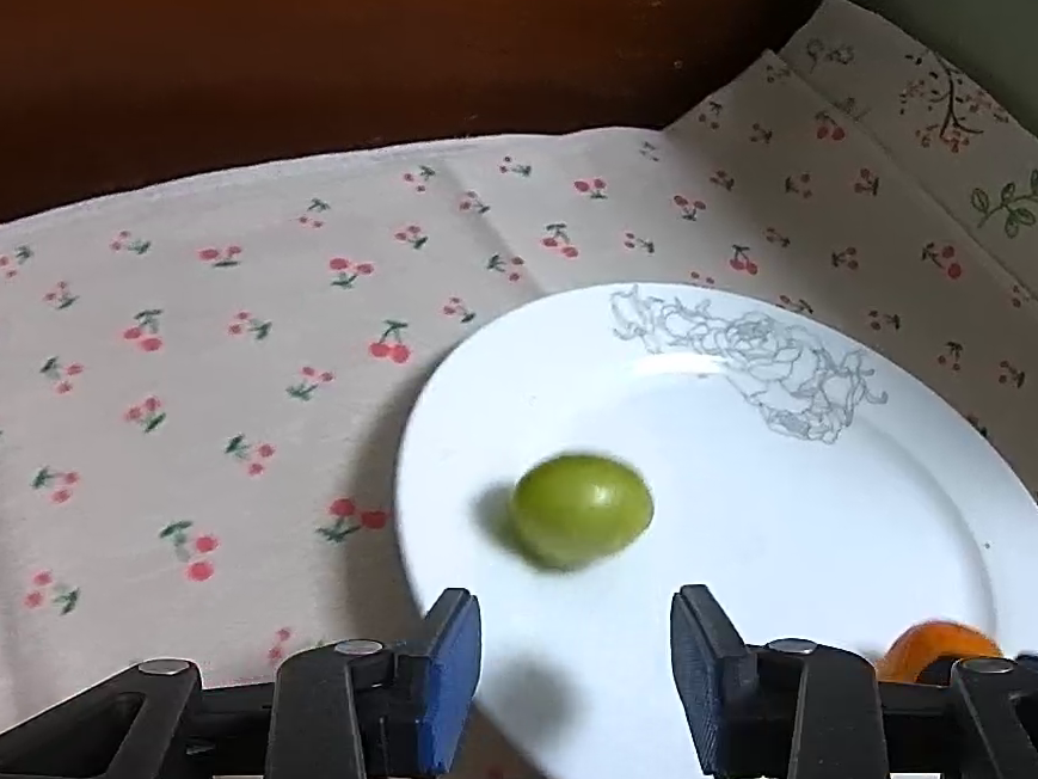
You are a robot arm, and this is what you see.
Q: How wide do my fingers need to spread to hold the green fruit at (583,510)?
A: 3.7 cm.
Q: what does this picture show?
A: a black two-fingered gripper is over a white plate with a green fruit-like object on it, set on a cherry-print cloth.
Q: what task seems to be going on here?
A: it looks like the gripper is picking up or placing the green object on the plate.
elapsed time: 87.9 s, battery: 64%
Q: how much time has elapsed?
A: 87.9 s have elapsed.
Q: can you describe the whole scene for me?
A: a white plate with a grey floral design sits on a pale cloth printed with little red cherries. there's a shiny green oval object on the plate and something orange partly hidden behind the gripper at the lower right. a dark reddish-brown surface runs along the back, and the black gripper's open jaws come in from the bottom.
